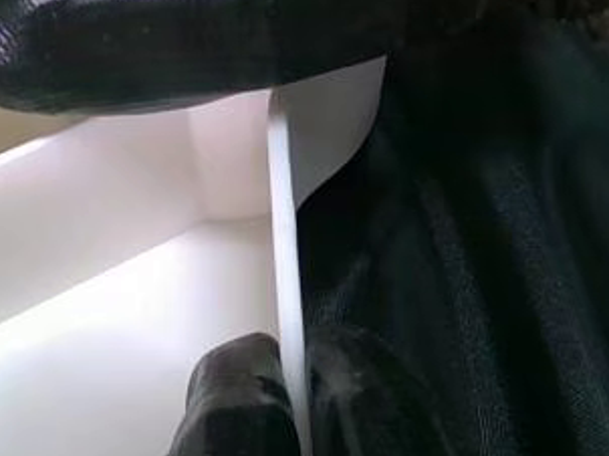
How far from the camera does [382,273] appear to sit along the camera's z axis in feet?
0.457

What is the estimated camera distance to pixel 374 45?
0.094 m

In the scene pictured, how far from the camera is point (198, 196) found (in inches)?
5.69

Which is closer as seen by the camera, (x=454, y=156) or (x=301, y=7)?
(x=301, y=7)

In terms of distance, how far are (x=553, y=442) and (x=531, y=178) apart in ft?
0.148

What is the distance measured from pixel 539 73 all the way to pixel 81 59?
0.305ft

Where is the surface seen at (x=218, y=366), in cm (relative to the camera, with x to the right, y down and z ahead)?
(-0.9, 1.4, 8.5)

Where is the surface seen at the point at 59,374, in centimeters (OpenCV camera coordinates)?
(-4.2, 2.5, 13.8)

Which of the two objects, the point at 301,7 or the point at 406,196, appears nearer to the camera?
the point at 301,7

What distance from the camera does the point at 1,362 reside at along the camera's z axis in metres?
0.140

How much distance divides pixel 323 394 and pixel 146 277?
0.248 feet

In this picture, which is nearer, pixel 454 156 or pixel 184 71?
pixel 184 71

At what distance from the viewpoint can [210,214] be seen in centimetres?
14.9

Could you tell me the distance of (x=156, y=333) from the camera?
0.463 ft

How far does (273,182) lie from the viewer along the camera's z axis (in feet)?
0.355

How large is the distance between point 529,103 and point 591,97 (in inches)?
0.45

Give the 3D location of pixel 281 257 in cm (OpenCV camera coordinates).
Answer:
(-0.3, 0.4, 9.9)

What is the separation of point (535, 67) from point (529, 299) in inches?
1.85

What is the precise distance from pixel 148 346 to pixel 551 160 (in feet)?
0.249

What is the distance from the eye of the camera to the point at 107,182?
0.436 ft

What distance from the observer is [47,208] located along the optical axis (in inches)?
5.19
